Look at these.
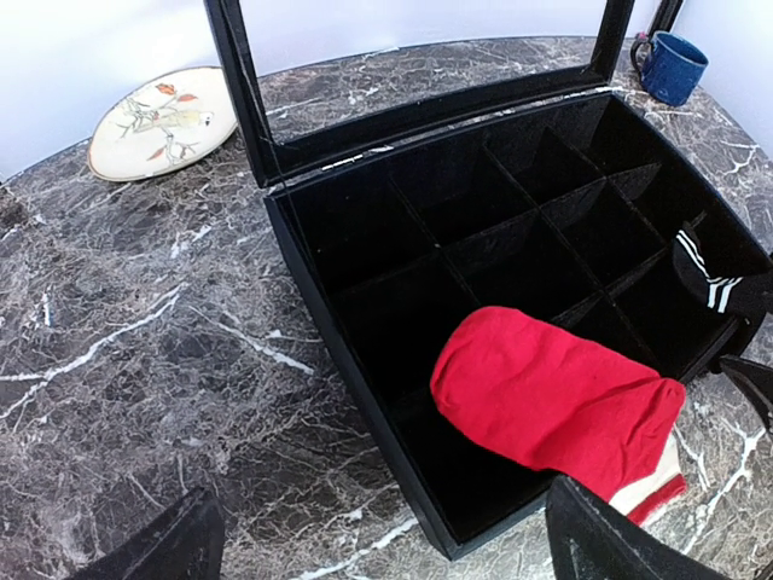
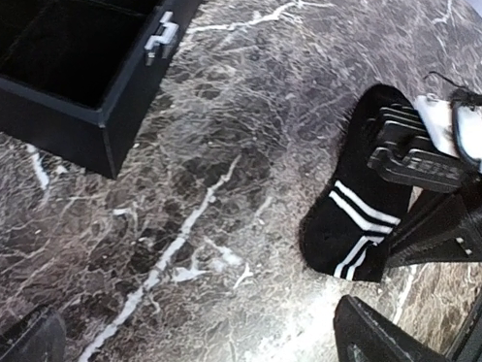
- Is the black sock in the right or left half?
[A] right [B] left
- [A] right
